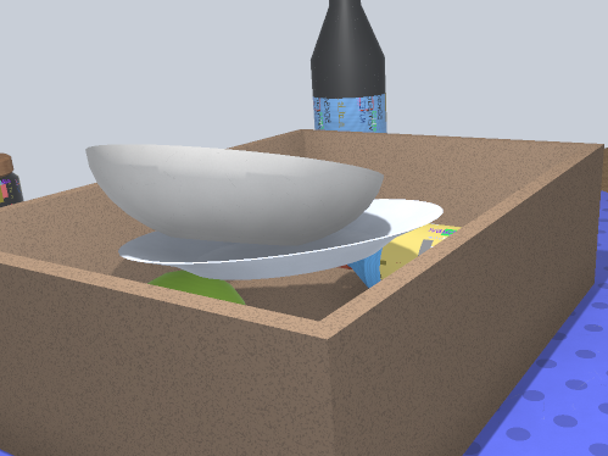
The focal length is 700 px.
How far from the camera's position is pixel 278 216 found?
379 mm

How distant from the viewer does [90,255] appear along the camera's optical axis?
0.513 metres

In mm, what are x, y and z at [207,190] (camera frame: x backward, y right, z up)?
(-364, -49, 19)

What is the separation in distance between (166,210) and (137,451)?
0.413 feet

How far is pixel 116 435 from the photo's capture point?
33.6cm

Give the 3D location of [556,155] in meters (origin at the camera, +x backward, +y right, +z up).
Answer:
(-0.563, 0.207, 0.060)

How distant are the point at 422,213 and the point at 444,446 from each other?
15.8 cm

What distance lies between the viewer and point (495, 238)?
368 mm

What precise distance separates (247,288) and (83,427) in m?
0.282

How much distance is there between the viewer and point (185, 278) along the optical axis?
0.426m

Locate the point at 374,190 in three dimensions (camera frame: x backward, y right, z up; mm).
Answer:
(-417, 42, 22)

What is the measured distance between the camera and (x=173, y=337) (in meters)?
0.290

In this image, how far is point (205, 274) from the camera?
0.403 metres

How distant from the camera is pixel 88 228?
0.509 meters

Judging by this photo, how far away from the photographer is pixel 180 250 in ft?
1.523
